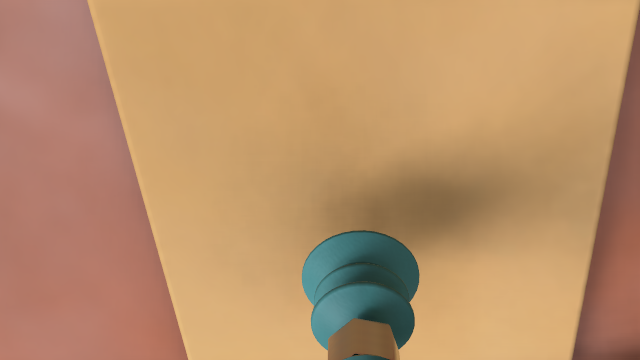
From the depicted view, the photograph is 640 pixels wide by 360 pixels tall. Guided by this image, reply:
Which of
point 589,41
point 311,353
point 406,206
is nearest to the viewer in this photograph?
point 589,41

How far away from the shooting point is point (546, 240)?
14.2 cm

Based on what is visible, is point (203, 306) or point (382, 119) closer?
point (382, 119)

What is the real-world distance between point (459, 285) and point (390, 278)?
4.4cm

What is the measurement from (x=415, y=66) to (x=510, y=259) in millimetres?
57

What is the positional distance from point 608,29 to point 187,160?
0.306 ft

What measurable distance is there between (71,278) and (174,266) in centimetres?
3.5

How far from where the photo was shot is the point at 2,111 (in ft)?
0.448

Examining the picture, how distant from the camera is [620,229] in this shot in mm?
149

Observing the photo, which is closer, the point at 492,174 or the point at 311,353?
the point at 492,174

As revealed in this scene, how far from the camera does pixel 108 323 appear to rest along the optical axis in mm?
171

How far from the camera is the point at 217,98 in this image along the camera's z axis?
0.410ft

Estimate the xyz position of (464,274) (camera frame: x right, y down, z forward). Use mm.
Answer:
(37, 24, 148)

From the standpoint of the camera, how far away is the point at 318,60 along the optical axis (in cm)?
12.0

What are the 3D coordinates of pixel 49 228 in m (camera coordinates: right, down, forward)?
(-0.072, 0.013, 0.154)

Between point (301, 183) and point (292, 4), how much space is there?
0.041 m

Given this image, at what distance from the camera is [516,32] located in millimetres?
116

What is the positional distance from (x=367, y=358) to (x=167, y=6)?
0.077 metres

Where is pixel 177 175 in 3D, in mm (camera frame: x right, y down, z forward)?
(-33, -1, 135)

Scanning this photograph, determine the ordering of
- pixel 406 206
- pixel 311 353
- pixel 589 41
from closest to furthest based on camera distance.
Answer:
pixel 589 41, pixel 406 206, pixel 311 353

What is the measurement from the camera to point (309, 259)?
0.120m

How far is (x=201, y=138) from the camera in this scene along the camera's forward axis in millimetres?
130

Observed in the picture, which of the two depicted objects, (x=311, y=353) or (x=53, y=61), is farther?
(x=311, y=353)
